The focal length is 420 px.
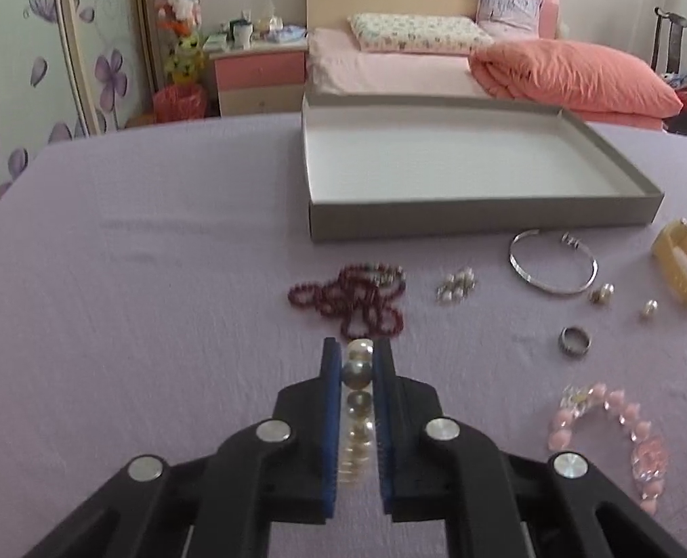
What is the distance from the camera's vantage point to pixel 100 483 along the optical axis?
0.546ft

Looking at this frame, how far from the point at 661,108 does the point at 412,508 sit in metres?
1.626

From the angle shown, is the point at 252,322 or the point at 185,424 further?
the point at 252,322

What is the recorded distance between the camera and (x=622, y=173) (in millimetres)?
355

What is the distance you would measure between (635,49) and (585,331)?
3.198 metres

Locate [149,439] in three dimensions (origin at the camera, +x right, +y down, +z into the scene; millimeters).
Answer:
(-100, 85, 188)

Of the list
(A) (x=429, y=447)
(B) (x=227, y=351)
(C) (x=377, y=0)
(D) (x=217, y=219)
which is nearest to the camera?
(A) (x=429, y=447)

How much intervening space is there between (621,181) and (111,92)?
1849 millimetres

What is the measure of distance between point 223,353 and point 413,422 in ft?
0.559

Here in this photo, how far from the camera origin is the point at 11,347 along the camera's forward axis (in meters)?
0.218

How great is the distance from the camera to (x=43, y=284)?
10.24 inches

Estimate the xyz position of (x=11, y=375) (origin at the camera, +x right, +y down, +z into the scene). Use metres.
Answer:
(-0.217, 0.068, 0.203)

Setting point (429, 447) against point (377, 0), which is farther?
point (377, 0)

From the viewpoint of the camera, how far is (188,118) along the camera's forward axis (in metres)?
1.749

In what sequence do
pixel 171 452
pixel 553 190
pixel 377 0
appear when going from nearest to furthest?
pixel 171 452 < pixel 553 190 < pixel 377 0

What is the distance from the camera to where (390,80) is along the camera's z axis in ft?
4.545

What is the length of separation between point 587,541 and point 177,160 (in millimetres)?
425

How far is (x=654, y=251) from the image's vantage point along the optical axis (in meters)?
0.281

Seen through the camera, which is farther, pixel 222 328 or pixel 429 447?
pixel 222 328

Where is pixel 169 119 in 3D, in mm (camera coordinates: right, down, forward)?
(-825, -732, 1726)

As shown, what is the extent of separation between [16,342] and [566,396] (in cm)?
35.1

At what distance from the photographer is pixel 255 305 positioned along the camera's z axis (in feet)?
0.835

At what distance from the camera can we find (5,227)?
0.310 m
